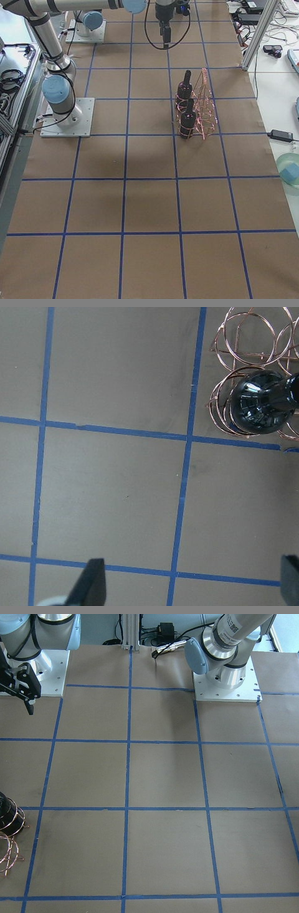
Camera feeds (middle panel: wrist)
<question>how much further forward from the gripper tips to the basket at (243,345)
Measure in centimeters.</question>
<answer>32.8</answer>
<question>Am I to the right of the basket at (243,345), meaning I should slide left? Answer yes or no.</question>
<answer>No.</answer>
